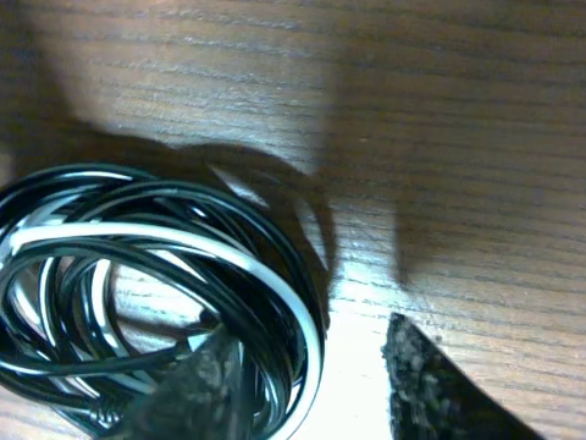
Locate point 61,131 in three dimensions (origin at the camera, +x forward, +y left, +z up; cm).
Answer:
(11.0, 6.3, 2.4)

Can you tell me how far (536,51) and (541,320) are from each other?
7.0 cm

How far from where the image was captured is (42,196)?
0.10 meters

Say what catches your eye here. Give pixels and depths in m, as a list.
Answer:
- coil (138, 245): 0.096 m

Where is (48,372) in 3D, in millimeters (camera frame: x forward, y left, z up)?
(105, 64, -40)

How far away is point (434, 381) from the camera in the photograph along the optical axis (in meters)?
0.07

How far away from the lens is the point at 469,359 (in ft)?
0.37

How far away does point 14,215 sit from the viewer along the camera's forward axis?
4.07 inches

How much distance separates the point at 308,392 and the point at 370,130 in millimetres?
70

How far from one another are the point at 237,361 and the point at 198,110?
0.06 meters

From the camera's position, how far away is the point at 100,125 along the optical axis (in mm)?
107

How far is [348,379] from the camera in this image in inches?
4.77

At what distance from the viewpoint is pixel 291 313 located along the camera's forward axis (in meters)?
0.10

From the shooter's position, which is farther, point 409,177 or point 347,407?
point 347,407

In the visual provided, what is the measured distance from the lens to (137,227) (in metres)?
0.09

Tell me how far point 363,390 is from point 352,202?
2.38 inches
